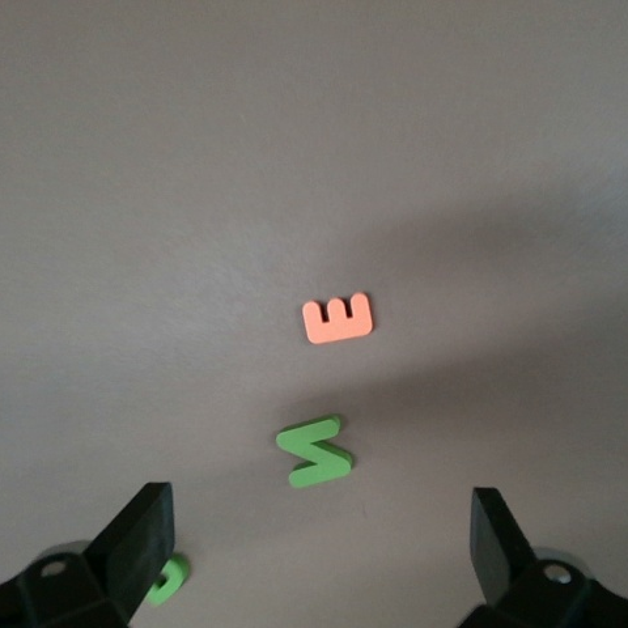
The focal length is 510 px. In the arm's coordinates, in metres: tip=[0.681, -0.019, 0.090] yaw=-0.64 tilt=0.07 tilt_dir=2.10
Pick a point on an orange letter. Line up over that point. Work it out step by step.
Orange letter: at (338, 317)
Going straight down, the gripper lands at: (346, 432)
Gap right in the image ≈ -0.002 m
Gap up in the image ≈ 0.058 m
Image right, in the arm's axes = (cos(yaw), sin(yaw)) = (cos(-0.64), sin(-0.64)) = (0.802, -0.597)
Image up, in the arm's axes = (-sin(yaw), cos(yaw)) = (0.597, 0.802)
Move = gap right * image right + gap up * image up = -0.002 * (0.802, -0.597) + 0.058 * (0.597, 0.802) = (0.033, 0.048) m
Goal = tip + move = (0.681, -0.019) + (0.033, 0.048) = (0.714, 0.029) m
Length of the move = sqrt(0.033^2 + 0.048^2) = 0.058 m
Already lined up (within 0.02 m)? 0.058 >= 0.02, so no
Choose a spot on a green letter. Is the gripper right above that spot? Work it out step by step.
Green letter: at (314, 452)
Going straight down, the gripper lands at: (346, 432)
Gap right in the image ≈ -0.016 m
Gap up in the image ≈ -0.008 m
Image right, in the arm's axes = (cos(yaw), sin(yaw)) = (cos(-0.64), sin(-0.64)) = (0.802, -0.597)
Image up, in the arm's axes = (-sin(yaw), cos(yaw)) = (0.597, 0.802)
Move = gap right * image right + gap up * image up = -0.016 * (0.802, -0.597) + (-0.008) * (0.597, 0.802) = (-0.018, 0.003) m
Goal = tip + move = (0.681, -0.019) + (-0.018, 0.003) = (0.663, -0.016) m
Length of the move = sqrt((-0.018)^2 + 0.003^2) = 0.018 m
Lined up (within 0.02 m)? 0.018 < 0.02, so yes
